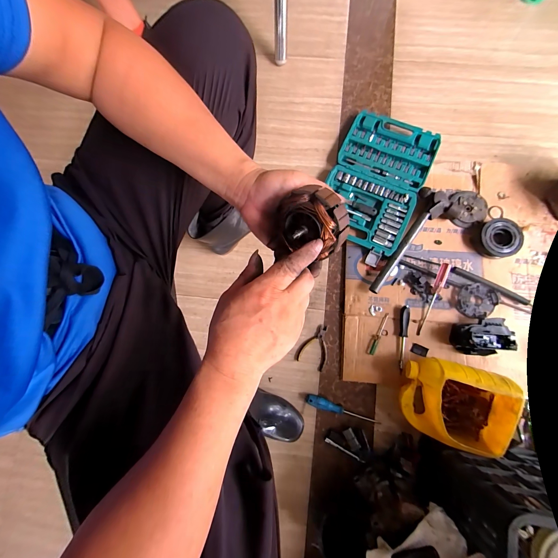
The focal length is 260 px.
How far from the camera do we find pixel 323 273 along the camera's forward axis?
0.726 metres

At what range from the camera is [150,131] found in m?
0.290

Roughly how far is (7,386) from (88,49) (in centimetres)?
30.9

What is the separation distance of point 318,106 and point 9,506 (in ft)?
4.767

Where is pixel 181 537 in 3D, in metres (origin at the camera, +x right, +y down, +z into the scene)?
(-0.073, 0.193, 0.191)

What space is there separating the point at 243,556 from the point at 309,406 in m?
0.459

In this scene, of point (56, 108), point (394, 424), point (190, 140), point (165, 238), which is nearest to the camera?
point (190, 140)

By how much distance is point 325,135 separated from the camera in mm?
798

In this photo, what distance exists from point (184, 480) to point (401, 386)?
1.931 ft

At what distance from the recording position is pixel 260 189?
11.39 inches

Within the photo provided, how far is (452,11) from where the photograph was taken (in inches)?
33.49

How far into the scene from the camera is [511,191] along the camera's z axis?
0.737m

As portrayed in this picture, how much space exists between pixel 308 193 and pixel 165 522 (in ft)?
0.967

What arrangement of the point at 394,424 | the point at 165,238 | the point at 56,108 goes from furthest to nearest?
the point at 56,108, the point at 394,424, the point at 165,238

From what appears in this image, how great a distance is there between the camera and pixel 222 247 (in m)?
0.690

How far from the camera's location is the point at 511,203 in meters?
0.724

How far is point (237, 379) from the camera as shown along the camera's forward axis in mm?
229

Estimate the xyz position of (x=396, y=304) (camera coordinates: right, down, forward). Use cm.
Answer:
(31.5, 6.8, 68.6)

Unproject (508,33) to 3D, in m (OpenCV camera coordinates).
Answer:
(0.759, -0.814, 0.848)

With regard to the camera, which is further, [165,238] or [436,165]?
[436,165]

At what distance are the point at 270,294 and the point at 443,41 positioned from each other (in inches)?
44.80

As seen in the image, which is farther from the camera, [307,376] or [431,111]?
[431,111]

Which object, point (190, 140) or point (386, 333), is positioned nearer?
point (190, 140)
